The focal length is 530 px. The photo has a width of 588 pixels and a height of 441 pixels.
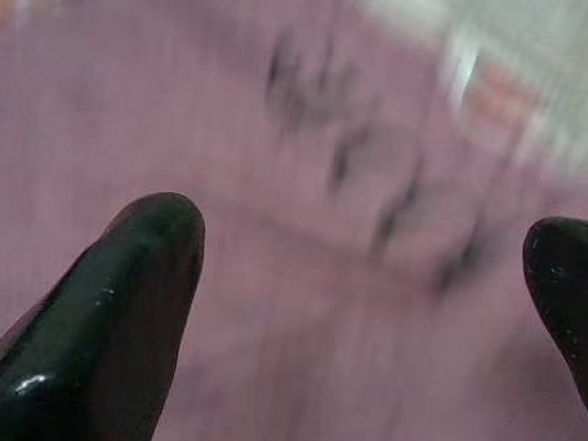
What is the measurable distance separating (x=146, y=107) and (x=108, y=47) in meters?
0.089

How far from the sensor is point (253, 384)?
6.65 inches

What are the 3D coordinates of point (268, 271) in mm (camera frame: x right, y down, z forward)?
(-9, 19, 202)

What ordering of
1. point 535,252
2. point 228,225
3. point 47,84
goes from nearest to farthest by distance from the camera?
point 535,252, point 228,225, point 47,84

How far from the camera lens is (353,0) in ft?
1.138

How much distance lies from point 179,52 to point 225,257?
7.25 inches

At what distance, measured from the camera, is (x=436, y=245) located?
7.70 inches

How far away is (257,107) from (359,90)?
5.5 cm

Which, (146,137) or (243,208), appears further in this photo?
(146,137)

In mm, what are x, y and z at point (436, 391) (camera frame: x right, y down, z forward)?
(47, 56, 170)

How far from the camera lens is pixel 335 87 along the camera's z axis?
0.277 metres

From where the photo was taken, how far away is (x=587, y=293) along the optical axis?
79mm

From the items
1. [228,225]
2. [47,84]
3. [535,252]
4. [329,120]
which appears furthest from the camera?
[47,84]

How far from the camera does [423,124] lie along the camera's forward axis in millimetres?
243

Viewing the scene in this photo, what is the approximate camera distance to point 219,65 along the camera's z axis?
1.044ft

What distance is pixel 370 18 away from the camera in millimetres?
324

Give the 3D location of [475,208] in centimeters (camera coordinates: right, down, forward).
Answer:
(7.2, -0.5, 20.3)

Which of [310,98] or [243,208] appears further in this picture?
[310,98]

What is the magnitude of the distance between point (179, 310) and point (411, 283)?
0.113 metres

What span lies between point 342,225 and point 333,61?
0.122m

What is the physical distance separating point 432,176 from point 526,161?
0.145 ft

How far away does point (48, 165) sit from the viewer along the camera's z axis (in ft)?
0.861
